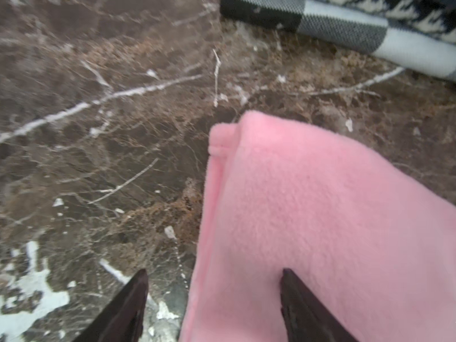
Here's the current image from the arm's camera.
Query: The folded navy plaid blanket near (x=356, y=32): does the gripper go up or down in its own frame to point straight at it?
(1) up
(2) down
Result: 1
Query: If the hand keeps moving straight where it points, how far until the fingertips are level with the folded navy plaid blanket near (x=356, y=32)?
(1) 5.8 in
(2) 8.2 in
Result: 1
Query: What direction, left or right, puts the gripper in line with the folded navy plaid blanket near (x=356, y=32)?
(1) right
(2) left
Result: 1
